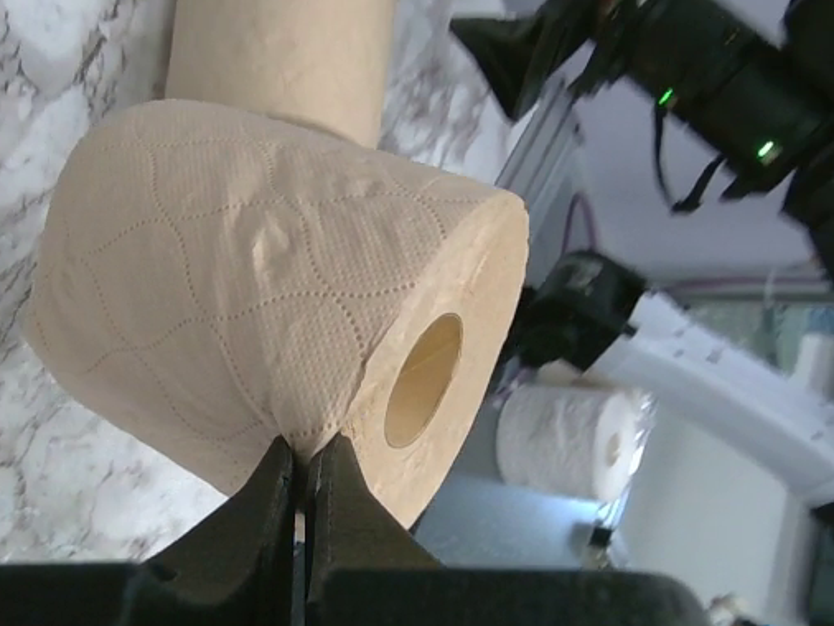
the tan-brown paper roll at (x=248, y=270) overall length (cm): 13.5
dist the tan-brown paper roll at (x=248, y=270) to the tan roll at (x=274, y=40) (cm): 20.1
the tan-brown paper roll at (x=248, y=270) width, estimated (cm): 8.8
